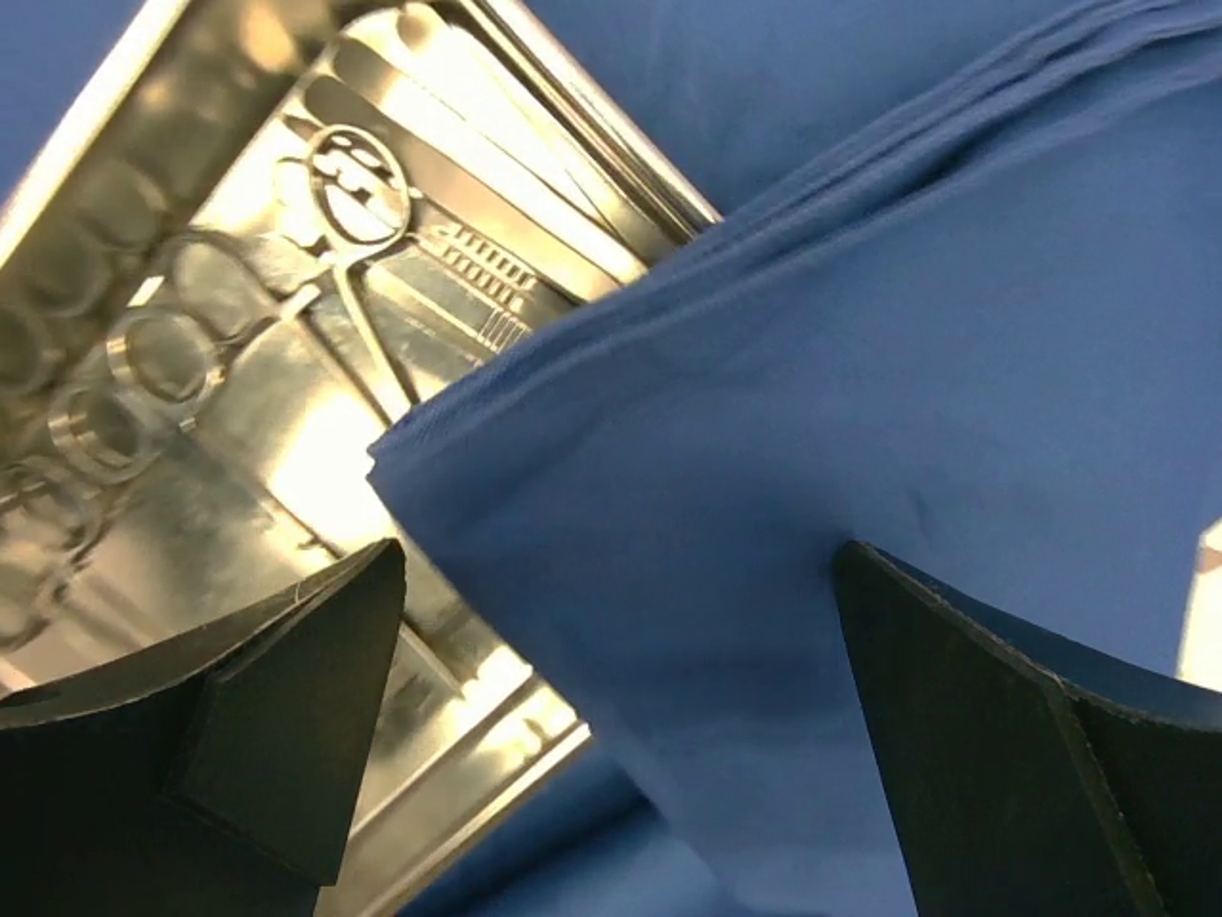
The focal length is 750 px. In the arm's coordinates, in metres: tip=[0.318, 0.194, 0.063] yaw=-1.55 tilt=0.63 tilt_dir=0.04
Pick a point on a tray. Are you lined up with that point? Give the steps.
Tray: at (197, 396)
Spot straight below the gripper: (619, 560)
Offset right in the image: about -0.111 m
Offset up in the image: about 0.025 m
Image right, in the arm's axes = (cos(yaw), sin(yaw)) = (cos(-1.55), sin(-1.55)) = (0.021, -1.000)
Image up, in the arm's axes = (-sin(yaw), cos(yaw)) = (1.000, 0.021)
Move = offset right * image right + offset up * image up = -0.111 * (0.021, -1.000) + 0.025 * (1.000, 0.021) = (0.023, 0.112) m
New position = tip + move = (0.318, 0.194) + (0.023, 0.112) = (0.341, 0.306) m
Distance to move = sqrt(0.023^2 + 0.112^2) = 0.114 m
Lined up (within 0.02 m)? 0.114 >= 0.02, so no
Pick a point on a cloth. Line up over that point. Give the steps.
Cloth: at (936, 348)
Spot straight below the gripper: (619, 560)
Offset right in the image: about 0.057 m
Offset up in the image: about 0.043 m
Image right, in the arm's axes = (cos(yaw), sin(yaw)) = (cos(-1.55), sin(-1.55)) = (0.021, -1.000)
Image up, in the arm's axes = (-sin(yaw), cos(yaw)) = (1.000, 0.021)
Move = offset right * image right + offset up * image up = 0.057 * (0.021, -1.000) + 0.043 * (1.000, 0.021) = (0.044, -0.056) m
New position = tip + move = (0.318, 0.194) + (0.044, -0.056) = (0.362, 0.138) m
Distance to move = sqrt(0.044^2 + (-0.056)^2) = 0.071 m
Already lined up (within 0.02 m)? 0.071 >= 0.02, so no
